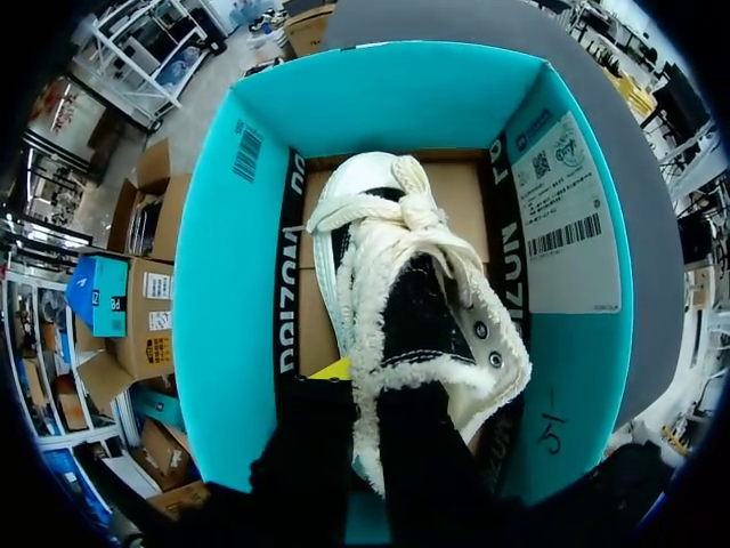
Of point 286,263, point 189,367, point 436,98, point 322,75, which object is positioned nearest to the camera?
point 189,367

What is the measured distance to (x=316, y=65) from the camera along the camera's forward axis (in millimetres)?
106

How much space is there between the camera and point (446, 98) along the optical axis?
0.13 m

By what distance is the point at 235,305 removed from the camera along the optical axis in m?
0.13

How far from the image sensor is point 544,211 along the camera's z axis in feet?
0.39

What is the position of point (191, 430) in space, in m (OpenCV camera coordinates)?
(-0.093, 0.086, 0.079)

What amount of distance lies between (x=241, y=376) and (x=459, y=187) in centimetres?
24.0

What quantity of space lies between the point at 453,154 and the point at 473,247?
92mm

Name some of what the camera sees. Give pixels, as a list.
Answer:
- shoe (416, 309)

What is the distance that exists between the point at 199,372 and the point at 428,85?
0.22m

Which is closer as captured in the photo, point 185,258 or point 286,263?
point 185,258

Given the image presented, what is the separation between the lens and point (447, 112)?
5.85 inches

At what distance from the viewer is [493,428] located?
0.518ft

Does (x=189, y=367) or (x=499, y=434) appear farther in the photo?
(x=499, y=434)

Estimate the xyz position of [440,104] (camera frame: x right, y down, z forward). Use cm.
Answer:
(5.4, -12.0, 14.1)

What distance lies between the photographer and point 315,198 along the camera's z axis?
233 mm

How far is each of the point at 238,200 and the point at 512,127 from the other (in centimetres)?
20.6

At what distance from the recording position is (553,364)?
0.10 metres
